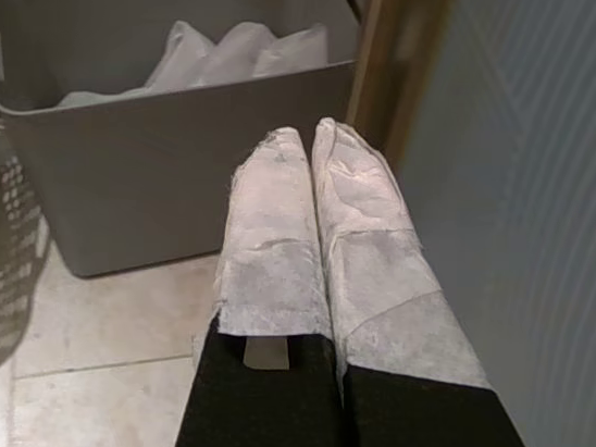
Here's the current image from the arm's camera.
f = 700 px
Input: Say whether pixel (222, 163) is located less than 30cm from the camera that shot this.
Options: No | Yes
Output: No
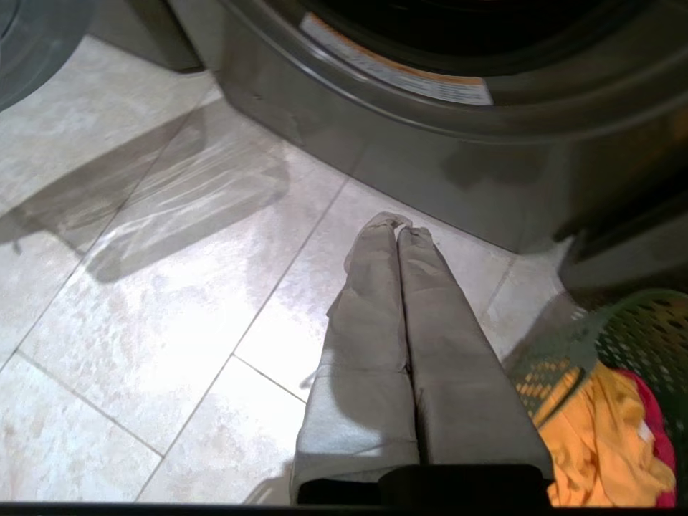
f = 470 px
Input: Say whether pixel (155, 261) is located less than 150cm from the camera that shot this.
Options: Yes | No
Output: Yes
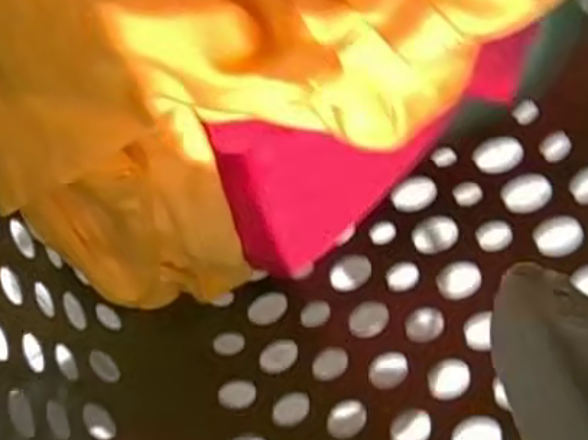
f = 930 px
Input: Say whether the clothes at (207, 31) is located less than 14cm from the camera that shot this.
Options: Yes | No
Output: No
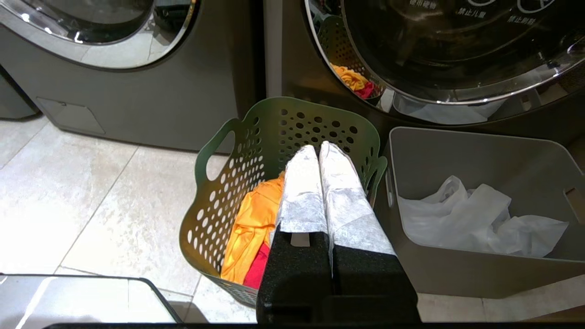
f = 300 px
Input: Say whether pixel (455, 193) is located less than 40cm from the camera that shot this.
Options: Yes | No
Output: No
